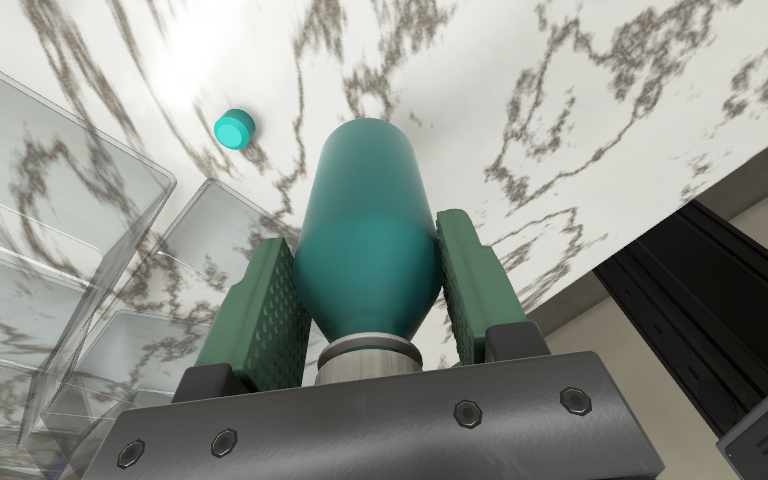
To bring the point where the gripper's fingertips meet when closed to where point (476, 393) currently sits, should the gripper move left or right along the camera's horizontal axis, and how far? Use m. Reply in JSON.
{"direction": "right", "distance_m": 0.022}

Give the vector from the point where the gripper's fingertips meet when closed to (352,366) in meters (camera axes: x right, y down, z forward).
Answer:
(-0.002, 0.022, -0.050)

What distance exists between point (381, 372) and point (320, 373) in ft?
0.06

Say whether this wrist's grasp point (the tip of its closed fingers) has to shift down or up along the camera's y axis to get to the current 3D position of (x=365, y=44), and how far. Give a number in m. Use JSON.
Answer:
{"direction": "up", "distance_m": 0.139}

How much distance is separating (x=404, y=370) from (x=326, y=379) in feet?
0.06

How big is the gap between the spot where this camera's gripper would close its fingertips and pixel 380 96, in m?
0.16

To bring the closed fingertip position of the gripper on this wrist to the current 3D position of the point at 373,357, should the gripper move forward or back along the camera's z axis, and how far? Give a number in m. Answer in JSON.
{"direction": "back", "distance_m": 0.048}

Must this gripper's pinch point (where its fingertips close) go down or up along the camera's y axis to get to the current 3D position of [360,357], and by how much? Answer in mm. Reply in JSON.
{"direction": "down", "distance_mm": 20}

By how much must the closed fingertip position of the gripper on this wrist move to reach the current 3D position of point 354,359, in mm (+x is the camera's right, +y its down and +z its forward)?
(-1, 20, -48)

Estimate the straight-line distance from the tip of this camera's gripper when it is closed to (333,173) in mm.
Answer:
39

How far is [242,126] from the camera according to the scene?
0.778 ft

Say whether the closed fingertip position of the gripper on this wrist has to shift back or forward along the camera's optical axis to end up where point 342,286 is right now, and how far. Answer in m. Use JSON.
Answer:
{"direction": "back", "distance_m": 0.031}

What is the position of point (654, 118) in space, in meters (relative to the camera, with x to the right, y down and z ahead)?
(0.211, -0.095, 0.264)

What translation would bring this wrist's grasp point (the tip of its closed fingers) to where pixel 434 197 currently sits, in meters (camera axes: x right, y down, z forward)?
(0.051, -0.046, 0.170)

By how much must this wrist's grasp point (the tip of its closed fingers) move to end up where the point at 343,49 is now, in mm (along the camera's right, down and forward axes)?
(-21, -136, 96)

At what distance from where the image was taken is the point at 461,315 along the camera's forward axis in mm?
88

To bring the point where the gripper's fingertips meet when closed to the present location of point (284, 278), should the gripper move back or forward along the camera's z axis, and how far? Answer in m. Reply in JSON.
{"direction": "back", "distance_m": 0.017}

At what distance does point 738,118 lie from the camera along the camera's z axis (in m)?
0.27

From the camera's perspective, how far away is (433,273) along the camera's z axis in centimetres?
11.3
